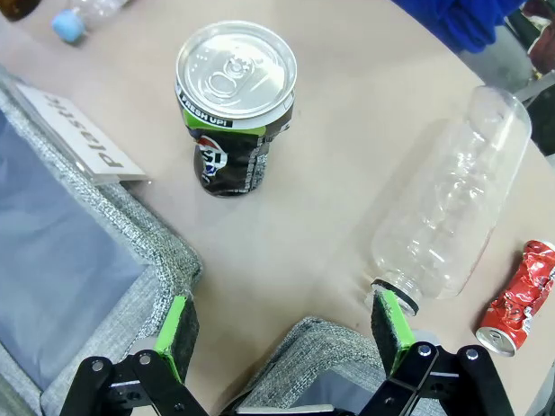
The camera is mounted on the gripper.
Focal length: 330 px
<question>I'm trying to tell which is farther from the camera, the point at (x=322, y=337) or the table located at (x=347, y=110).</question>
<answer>table located at (x=347, y=110)</answer>
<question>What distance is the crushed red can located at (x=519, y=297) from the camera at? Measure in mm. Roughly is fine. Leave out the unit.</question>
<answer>257</answer>
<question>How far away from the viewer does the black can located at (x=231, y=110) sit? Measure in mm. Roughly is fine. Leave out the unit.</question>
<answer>135</answer>
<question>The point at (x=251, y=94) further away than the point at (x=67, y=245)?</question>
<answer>Nope</answer>
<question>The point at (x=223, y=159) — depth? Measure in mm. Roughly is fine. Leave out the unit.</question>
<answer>185</answer>
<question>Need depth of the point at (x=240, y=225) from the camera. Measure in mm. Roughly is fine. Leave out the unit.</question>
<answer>256</answer>
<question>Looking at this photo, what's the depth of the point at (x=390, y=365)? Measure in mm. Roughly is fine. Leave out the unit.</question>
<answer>101</answer>
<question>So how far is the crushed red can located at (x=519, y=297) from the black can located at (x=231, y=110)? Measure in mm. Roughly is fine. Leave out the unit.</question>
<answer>318</answer>
